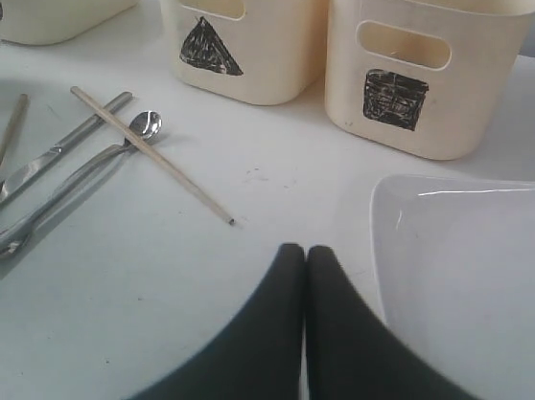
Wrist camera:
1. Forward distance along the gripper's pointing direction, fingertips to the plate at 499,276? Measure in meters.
0.175 meters
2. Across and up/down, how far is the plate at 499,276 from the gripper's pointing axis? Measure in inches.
right by 5.4 inches, down by 4.9 inches
